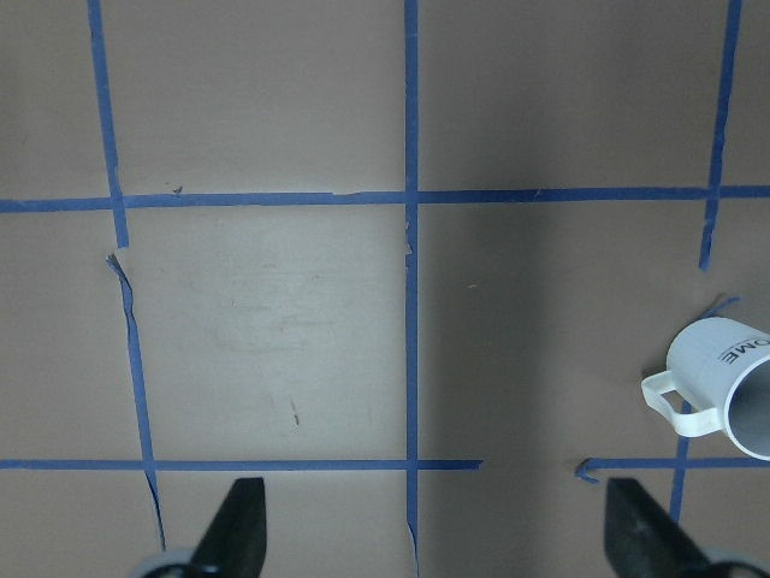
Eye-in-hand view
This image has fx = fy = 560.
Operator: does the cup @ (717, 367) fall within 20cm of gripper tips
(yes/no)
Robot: No.
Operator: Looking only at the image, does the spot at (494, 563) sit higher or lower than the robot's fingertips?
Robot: Lower.
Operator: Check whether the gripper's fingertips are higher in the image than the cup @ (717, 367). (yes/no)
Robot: No.
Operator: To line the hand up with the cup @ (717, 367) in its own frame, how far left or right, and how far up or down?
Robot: 22.9cm to the right / 2.5cm down.
